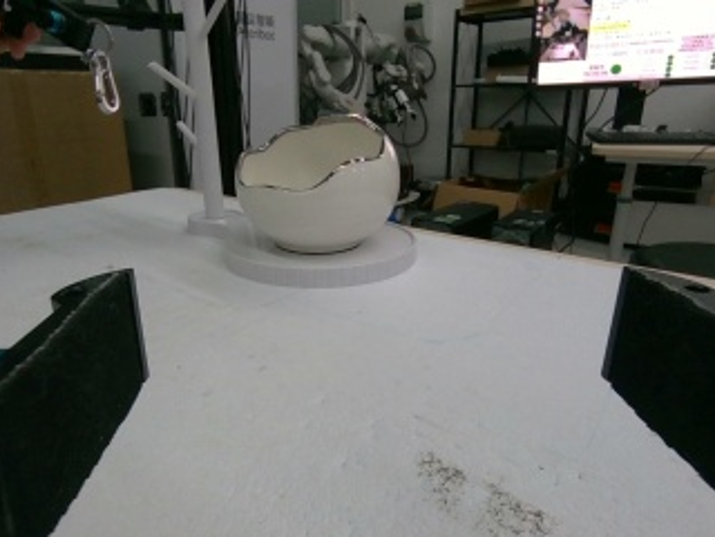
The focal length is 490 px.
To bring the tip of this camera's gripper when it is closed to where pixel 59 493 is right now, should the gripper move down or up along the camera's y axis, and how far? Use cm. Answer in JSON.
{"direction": "down", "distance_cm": 2.3}

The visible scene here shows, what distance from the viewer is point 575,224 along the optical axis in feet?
8.898

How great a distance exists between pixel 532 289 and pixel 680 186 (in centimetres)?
242.5

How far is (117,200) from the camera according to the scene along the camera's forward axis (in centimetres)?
67.5

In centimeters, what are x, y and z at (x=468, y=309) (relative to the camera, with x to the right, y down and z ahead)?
(7.0, 2.7, 31.8)

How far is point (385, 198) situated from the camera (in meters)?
0.369

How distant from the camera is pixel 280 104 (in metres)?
1.704

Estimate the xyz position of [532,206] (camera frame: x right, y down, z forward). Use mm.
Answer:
(921, -325, 2643)

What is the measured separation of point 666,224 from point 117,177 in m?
1.837

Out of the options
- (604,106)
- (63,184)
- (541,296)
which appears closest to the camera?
(541,296)

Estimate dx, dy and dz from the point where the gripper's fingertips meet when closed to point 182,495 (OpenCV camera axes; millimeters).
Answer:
(-62, 74, 54)

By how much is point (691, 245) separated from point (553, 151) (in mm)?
1973

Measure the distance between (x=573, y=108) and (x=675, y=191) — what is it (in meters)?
0.990

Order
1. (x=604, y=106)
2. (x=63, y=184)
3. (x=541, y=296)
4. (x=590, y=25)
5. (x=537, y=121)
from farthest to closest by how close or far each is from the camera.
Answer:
(x=537, y=121)
(x=604, y=106)
(x=590, y=25)
(x=63, y=184)
(x=541, y=296)

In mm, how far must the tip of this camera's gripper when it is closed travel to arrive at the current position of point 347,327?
182

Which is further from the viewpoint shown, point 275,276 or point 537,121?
point 537,121

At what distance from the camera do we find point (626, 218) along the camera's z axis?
1670 millimetres

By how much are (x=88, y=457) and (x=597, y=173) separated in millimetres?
2878

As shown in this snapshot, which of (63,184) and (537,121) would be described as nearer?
(63,184)

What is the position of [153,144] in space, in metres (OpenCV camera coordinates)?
(-0.813, -0.493, 1.868)

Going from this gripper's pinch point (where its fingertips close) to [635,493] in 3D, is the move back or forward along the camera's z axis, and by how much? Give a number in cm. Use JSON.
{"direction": "forward", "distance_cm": 6.0}

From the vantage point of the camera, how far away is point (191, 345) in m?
0.270

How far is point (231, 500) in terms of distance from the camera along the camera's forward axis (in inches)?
6.52

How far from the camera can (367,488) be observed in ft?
0.564

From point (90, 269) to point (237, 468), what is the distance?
0.290 m

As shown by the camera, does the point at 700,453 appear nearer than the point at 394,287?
Yes

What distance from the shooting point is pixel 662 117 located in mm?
2819
